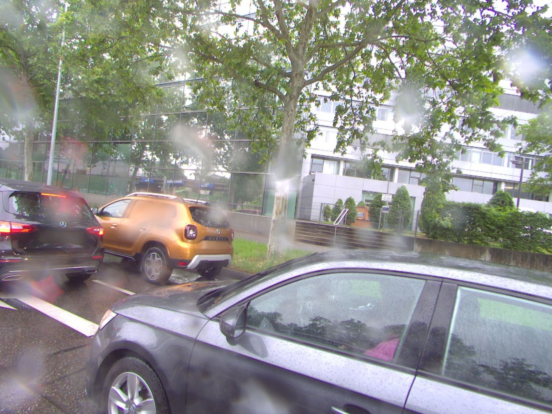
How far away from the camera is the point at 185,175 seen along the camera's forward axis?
936 inches

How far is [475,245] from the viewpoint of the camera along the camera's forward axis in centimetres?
1560

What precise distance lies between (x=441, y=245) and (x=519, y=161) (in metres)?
7.69

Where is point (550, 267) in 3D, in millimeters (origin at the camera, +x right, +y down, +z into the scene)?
(10905, 2311, 14132)

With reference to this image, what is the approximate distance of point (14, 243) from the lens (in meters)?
4.28

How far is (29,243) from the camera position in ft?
14.4

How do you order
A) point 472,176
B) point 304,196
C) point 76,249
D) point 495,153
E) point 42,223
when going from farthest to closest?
point 472,176
point 304,196
point 495,153
point 76,249
point 42,223

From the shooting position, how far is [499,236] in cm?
1538

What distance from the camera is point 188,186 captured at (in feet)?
76.5

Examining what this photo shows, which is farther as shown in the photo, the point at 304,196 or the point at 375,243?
the point at 304,196

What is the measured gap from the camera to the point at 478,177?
47132 millimetres

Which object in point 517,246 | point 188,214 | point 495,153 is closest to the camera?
point 188,214

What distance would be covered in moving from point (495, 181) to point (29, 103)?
53272 mm

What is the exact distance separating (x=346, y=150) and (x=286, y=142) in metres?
3.42

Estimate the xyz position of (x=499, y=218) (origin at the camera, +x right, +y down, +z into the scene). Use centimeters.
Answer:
(1102, 54, 1751)

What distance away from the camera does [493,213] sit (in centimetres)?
1771

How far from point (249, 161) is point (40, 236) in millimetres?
25109

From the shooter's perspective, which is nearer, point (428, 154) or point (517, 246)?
point (428, 154)

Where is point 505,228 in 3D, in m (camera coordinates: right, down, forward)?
(9.80, 0.90, 15.09)

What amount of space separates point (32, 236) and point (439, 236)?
53.0 feet

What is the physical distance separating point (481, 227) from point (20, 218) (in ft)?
54.6

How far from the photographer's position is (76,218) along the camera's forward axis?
484 cm

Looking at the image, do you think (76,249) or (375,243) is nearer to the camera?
(76,249)
